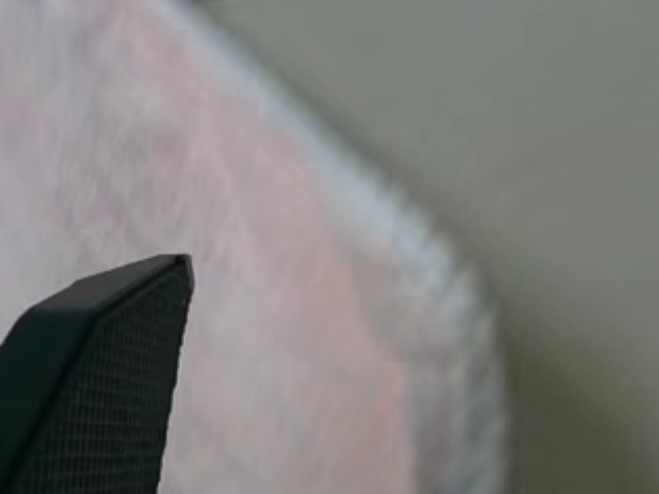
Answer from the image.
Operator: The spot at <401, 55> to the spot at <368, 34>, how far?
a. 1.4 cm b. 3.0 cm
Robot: a
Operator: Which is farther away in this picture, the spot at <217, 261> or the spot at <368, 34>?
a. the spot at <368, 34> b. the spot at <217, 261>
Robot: a
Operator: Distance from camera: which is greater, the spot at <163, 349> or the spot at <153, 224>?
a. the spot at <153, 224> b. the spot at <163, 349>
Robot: a
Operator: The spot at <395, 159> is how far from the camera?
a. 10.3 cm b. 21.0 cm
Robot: b
